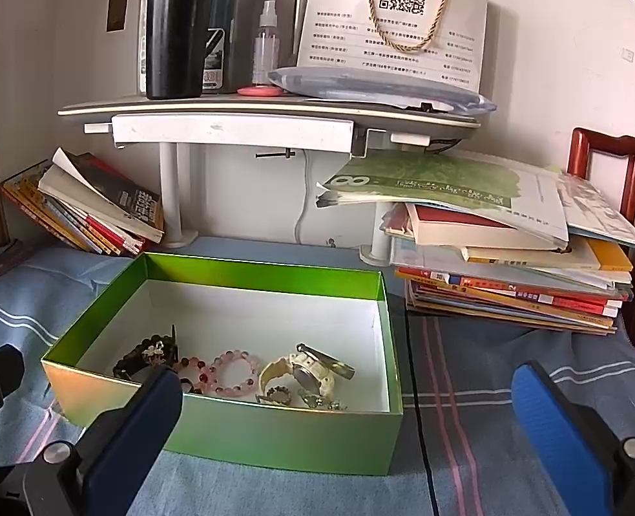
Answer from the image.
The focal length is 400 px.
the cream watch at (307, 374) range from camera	33.1 cm
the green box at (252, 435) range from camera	25.6 cm
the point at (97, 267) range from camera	53.0 cm
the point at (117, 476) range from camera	7.0 cm
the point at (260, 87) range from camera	41.3 cm
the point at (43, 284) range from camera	47.6 cm
